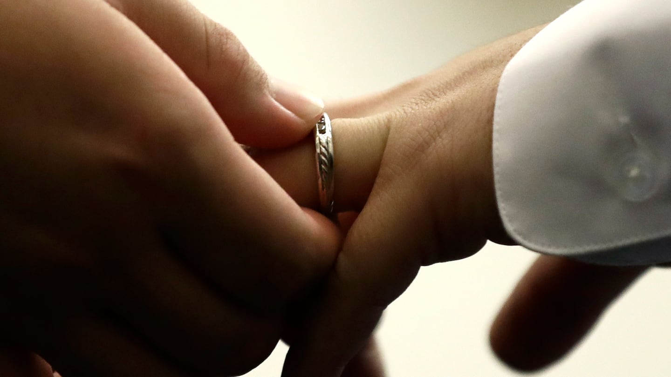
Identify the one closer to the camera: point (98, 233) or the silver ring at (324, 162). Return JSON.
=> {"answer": "point (98, 233)"}
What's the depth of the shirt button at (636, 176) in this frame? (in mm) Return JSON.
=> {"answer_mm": 130}
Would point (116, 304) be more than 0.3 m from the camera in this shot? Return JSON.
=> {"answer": false}
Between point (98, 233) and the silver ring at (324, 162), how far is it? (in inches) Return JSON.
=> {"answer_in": 2.1}
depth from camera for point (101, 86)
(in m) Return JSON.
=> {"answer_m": 0.128}
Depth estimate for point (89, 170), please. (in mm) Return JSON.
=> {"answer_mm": 130}
